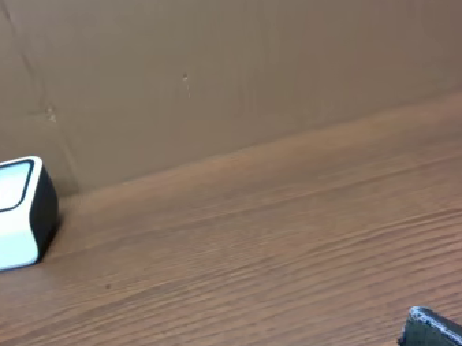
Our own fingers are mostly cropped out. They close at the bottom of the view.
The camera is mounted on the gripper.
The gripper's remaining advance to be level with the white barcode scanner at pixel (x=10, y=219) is 35 cm.
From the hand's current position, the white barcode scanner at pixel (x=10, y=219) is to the left.
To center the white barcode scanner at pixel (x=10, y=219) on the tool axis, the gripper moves 20 cm to the left and 19 cm down.
